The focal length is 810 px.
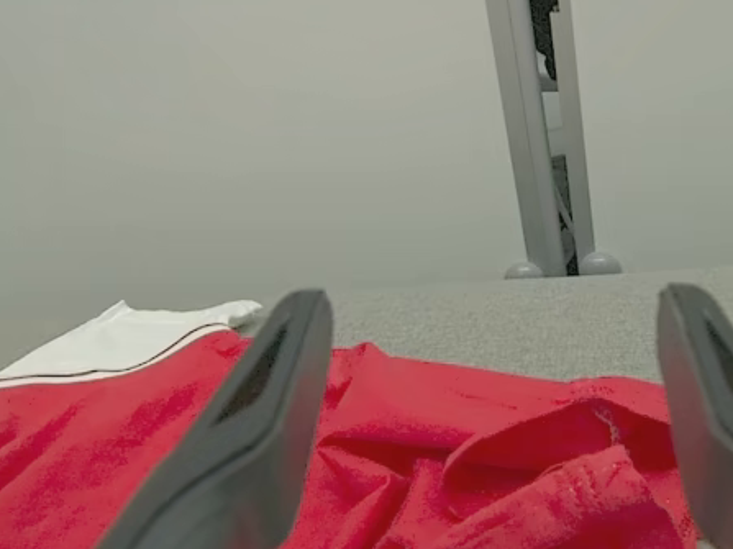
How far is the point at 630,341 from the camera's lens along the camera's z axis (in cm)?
36.9

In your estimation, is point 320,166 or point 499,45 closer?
point 499,45

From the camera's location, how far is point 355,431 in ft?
0.96

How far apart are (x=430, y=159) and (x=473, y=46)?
4.37 inches

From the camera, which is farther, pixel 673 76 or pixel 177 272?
pixel 177 272

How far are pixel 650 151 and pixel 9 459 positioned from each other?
1.773ft

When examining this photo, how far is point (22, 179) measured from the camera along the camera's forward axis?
85.5 centimetres

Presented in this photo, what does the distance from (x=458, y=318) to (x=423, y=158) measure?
1.084 ft

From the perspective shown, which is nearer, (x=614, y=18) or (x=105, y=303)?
(x=614, y=18)

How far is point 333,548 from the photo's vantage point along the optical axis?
0.26 meters

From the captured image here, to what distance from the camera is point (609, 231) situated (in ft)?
2.39

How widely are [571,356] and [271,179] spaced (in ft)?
1.55

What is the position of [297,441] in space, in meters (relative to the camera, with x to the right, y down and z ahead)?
(-0.007, 0.018, 0.089)

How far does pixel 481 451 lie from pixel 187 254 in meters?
0.64

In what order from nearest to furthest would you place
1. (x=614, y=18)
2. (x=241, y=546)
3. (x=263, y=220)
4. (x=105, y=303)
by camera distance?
(x=241, y=546) < (x=614, y=18) < (x=263, y=220) < (x=105, y=303)

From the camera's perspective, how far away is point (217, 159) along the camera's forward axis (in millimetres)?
789

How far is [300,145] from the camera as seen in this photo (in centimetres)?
76.0

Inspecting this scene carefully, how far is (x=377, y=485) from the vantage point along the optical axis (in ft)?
0.91

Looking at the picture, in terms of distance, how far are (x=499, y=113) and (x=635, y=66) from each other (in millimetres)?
123

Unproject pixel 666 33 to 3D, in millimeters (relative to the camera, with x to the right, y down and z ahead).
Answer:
(243, -198, 631)

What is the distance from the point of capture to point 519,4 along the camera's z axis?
25.74 inches

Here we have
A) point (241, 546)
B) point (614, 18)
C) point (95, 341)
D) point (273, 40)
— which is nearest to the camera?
point (241, 546)

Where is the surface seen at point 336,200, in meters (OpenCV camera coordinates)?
(-0.028, -0.070, 0.777)
